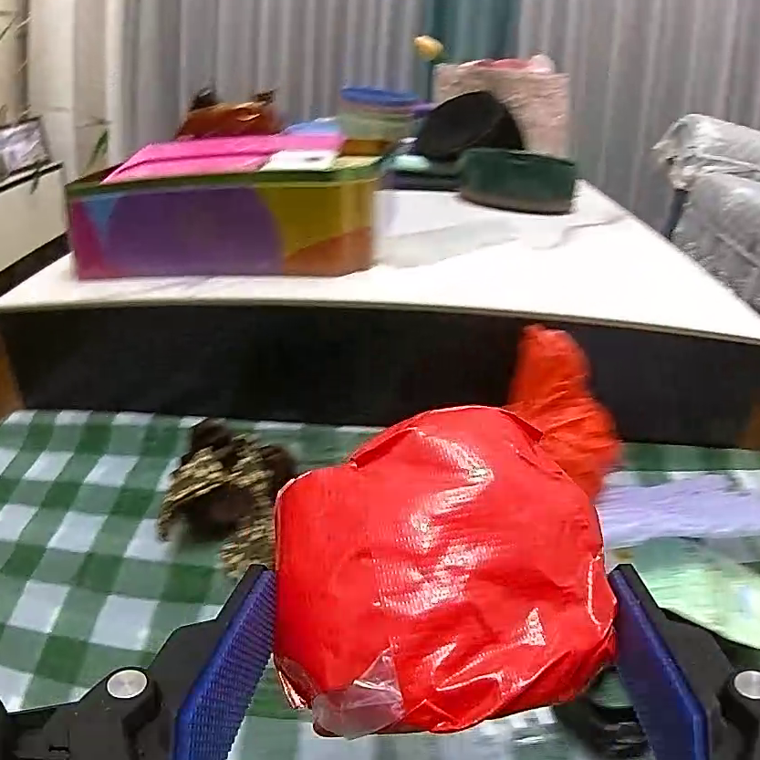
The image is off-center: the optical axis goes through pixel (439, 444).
Using the camera axes x right, y down, z forward, what are the x, y, z coordinates of the green packet in inches? (5.0, 3.1, 9.9)
